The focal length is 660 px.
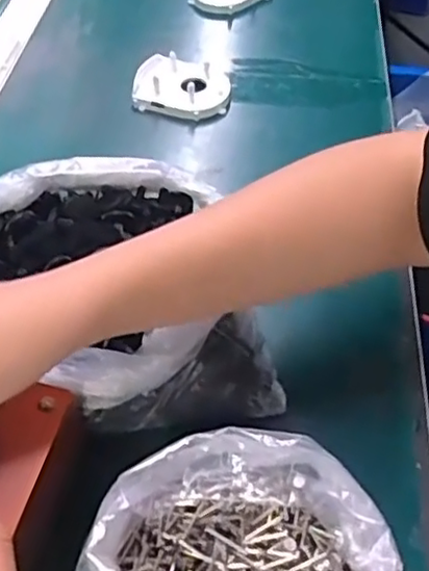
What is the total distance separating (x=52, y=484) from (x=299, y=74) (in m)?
0.402

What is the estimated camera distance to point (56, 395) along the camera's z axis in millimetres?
330

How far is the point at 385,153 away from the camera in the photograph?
356 millimetres

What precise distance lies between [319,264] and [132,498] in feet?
0.490

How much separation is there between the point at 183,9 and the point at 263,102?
0.562ft

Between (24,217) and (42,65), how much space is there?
0.239 m

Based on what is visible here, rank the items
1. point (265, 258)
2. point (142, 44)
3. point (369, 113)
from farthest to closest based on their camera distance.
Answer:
point (142, 44) → point (369, 113) → point (265, 258)

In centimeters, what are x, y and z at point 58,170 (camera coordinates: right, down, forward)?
(-10.0, -7.5, 41.6)

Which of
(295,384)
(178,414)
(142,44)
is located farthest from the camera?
(142,44)

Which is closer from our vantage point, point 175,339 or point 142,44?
point 175,339

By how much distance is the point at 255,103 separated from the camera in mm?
559

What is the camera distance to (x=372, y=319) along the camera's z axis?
429 mm

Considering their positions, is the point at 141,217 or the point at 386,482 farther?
the point at 141,217

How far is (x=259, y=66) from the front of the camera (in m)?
0.589

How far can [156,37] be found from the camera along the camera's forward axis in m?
0.623

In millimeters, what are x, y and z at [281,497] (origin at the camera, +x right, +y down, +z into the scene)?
(29, 91, 307)

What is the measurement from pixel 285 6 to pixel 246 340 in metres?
0.410

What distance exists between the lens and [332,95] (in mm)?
563

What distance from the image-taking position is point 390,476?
376 mm

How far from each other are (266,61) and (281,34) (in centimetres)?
4.3

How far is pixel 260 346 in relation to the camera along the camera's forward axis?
0.397 m

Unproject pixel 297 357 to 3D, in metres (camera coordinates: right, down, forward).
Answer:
(0.052, 0.043, 0.426)

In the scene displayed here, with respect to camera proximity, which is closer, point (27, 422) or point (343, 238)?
point (27, 422)
